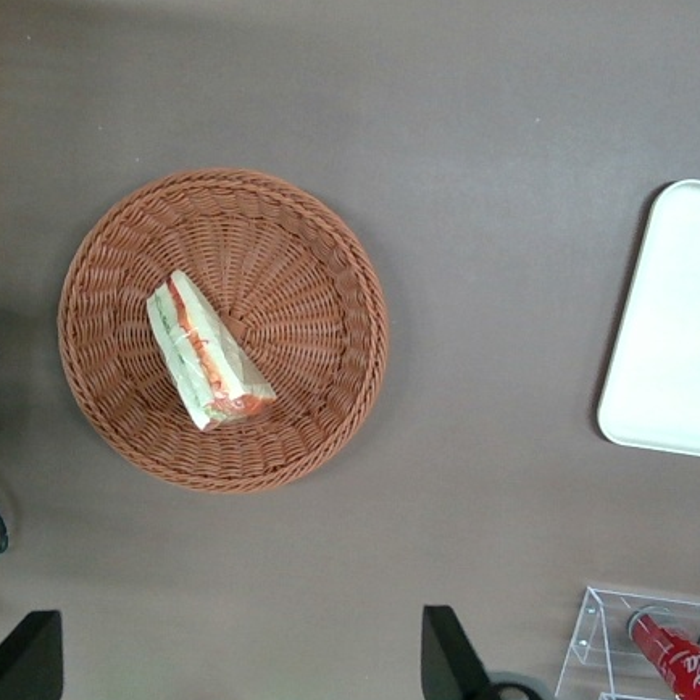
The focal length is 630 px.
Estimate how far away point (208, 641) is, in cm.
68.1
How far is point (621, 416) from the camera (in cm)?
63.9
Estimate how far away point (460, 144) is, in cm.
58.5
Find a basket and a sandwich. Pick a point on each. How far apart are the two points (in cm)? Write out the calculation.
Basket: pixel (286, 275), depth ~ 59.5 cm
Sandwich: pixel (221, 387), depth ~ 50.9 cm
Difference across the image ~ 11.4 cm
Depth difference = 59.5 - 50.9 = 8.6 cm
Total distance = sqrt(difference across the image**2 + depth difference**2) = sqrt(11.4**2 + 8.6**2) = 14.3 cm
